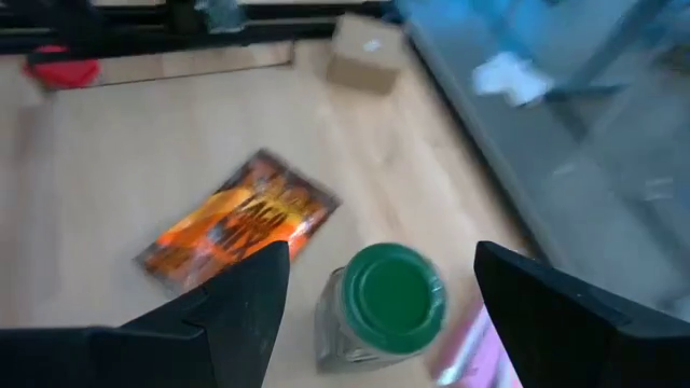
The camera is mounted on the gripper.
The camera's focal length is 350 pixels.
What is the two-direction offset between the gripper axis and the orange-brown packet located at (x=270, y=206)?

The gripper should go 70 mm left and 41 mm down.

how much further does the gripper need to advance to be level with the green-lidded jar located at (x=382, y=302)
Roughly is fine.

Around 11 mm forward.

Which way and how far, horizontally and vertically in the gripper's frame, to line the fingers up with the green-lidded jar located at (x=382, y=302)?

To center the green-lidded jar located at (x=382, y=302) on the tool axis, the gripper moves 1 mm right and 26 mm down.

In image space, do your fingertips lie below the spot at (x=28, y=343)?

Nope.

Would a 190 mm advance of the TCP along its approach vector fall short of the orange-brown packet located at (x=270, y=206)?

Nope.

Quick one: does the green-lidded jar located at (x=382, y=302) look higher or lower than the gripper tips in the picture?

In the picture, the green-lidded jar located at (x=382, y=302) appears lower than the gripper tips.

